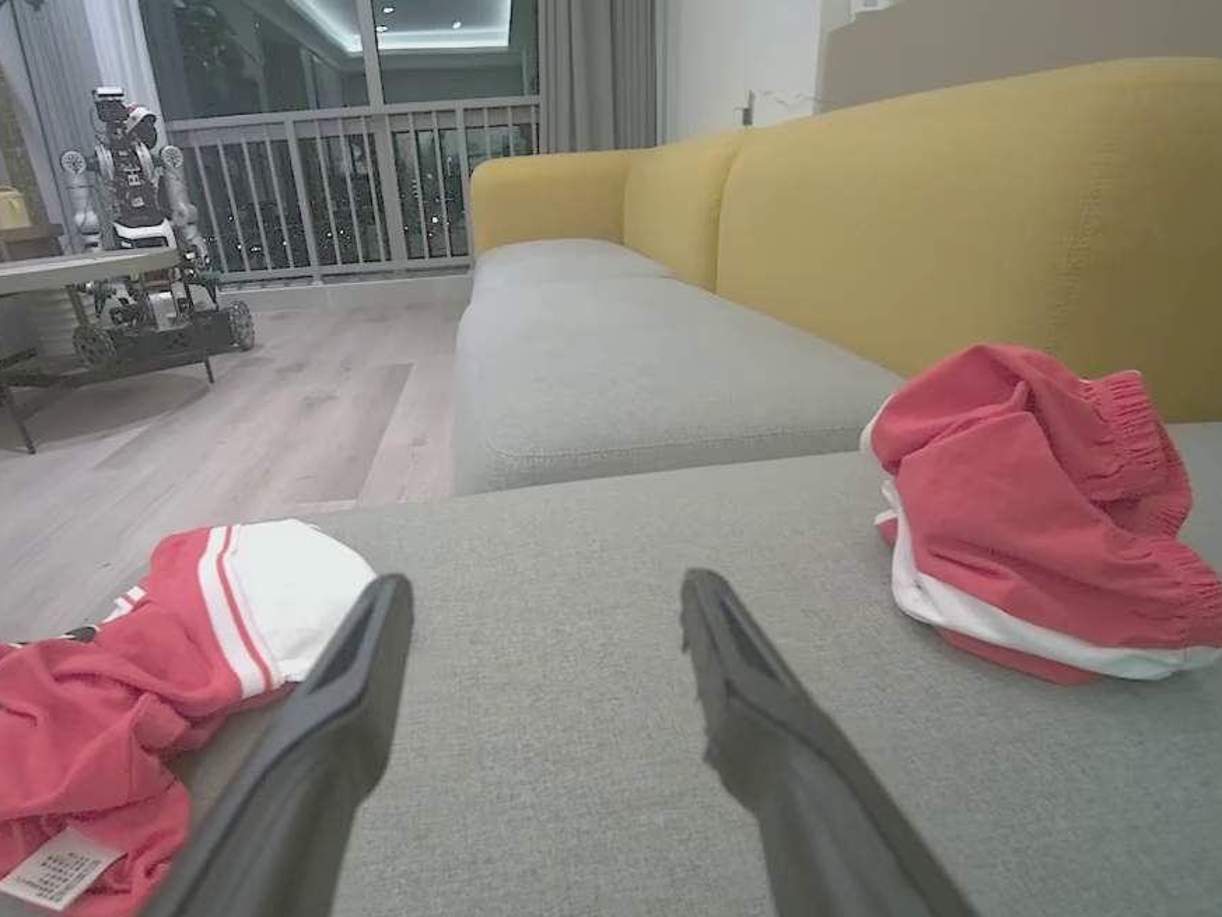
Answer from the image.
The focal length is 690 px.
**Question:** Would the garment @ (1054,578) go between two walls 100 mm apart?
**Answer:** no

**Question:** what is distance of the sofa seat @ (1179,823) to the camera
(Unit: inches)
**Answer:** 8.9

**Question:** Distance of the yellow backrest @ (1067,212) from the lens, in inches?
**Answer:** 25.4

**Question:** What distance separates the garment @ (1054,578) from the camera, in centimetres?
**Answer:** 28.0

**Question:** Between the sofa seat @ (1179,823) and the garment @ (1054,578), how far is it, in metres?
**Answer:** 0.096

